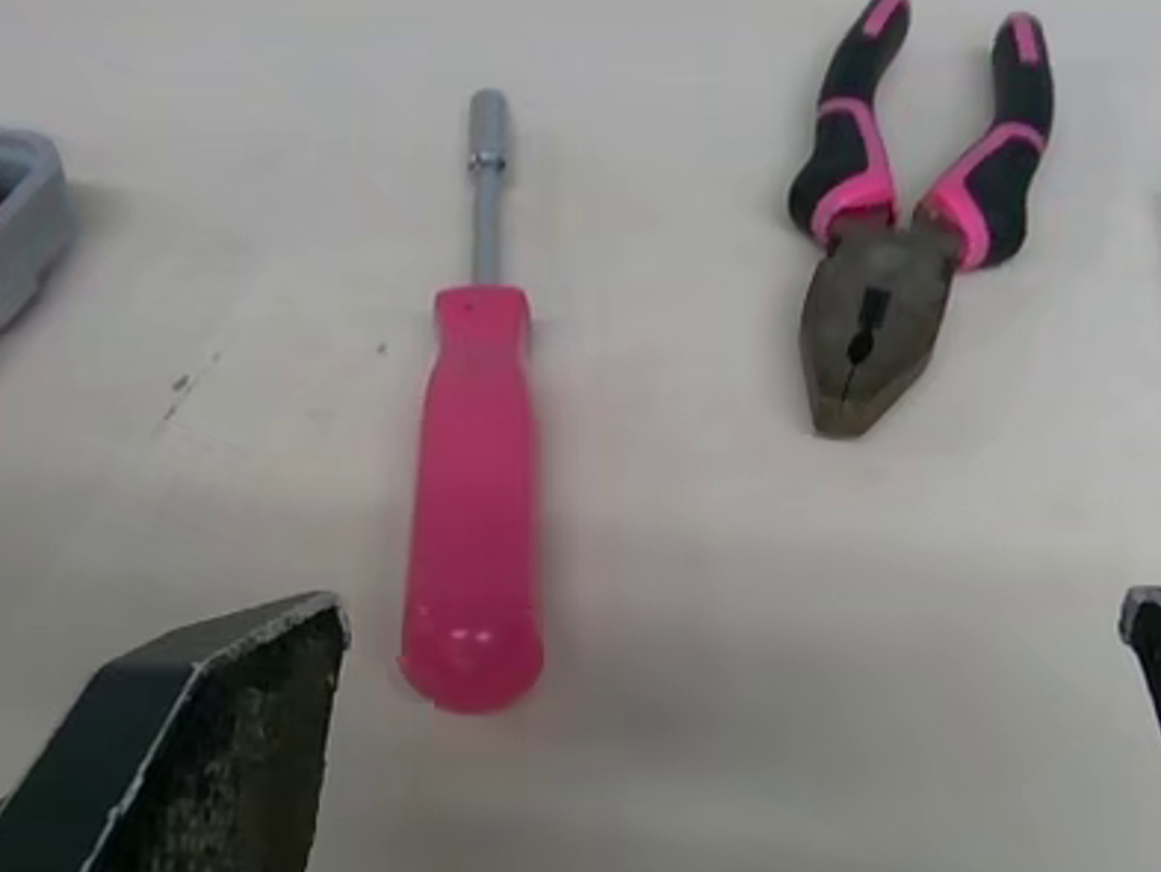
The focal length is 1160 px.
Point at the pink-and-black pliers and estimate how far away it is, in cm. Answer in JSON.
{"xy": [881, 282], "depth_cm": 22.1}
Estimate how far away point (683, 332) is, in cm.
23.1
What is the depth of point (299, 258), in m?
0.243
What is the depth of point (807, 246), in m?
0.250
